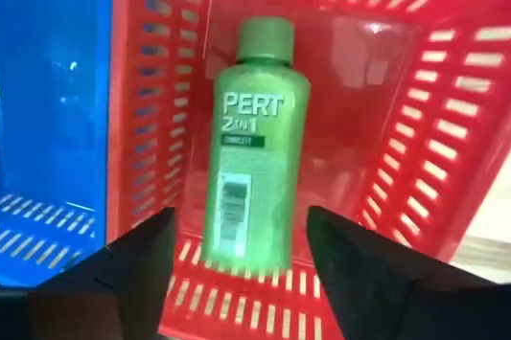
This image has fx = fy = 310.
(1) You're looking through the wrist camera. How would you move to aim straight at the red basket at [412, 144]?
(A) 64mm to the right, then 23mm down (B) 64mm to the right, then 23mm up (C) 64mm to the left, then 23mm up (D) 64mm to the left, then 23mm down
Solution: B
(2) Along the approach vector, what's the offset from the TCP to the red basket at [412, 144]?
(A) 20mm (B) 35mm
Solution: A
